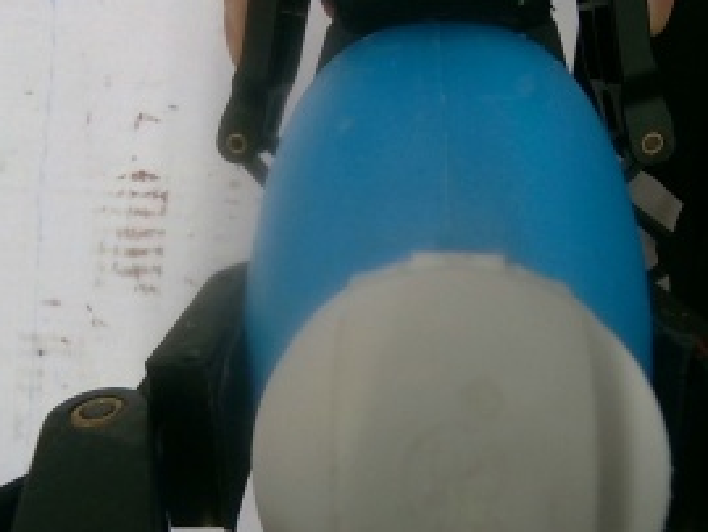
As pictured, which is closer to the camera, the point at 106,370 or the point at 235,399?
the point at 235,399

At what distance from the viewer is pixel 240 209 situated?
33.7 cm

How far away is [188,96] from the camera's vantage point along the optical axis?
33.4 cm

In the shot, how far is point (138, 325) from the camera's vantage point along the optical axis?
0.346m

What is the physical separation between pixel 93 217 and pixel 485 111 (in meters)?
0.319

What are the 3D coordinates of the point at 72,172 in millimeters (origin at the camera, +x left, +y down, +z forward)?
(167, -56, 342)

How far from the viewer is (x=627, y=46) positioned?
0.119 m

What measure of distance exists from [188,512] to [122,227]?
29.3cm

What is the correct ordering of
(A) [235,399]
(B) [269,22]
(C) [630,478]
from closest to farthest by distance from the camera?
1. (C) [630,478]
2. (A) [235,399]
3. (B) [269,22]

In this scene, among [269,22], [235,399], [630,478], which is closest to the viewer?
[630,478]

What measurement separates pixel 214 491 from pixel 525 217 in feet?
0.179

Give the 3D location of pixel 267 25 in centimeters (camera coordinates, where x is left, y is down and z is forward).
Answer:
(1.9, -5.4, 12.8)

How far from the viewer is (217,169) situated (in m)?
0.336

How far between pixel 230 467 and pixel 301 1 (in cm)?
10.6

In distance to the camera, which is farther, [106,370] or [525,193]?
[106,370]

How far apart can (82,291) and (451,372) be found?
1.105ft

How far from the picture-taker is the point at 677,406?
76 millimetres

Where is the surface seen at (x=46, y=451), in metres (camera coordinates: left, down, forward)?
(0.034, 0.021, 0.064)

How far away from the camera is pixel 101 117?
1.111 feet

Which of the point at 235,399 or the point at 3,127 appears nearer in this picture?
the point at 235,399

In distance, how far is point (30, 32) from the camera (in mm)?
338

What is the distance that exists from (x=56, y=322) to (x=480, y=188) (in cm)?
34.5

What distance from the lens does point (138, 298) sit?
0.345 m
